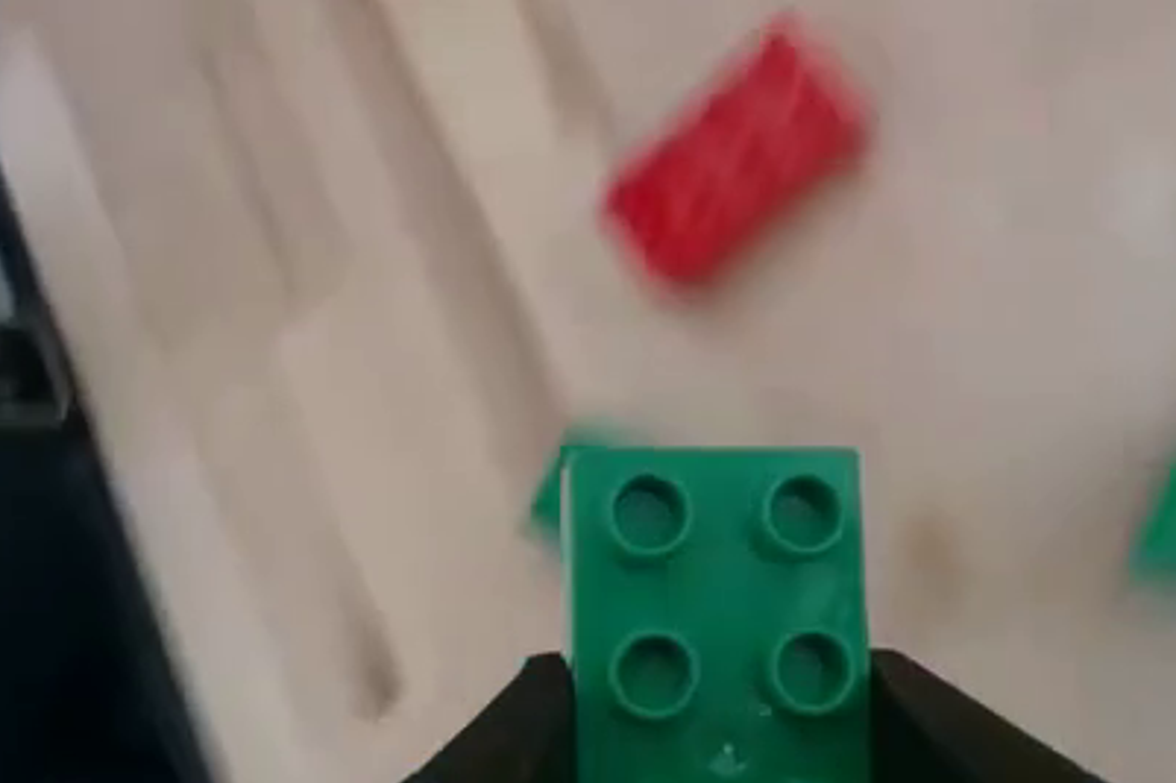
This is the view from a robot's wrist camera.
1. The length of the red block at pixel <772, 130> is what? (in m) Roughly is fine. Just the number.
0.06
2. What does the red block at pixel <772, 130> measure across? (in m) Roughly is fine. Just the number.
0.03
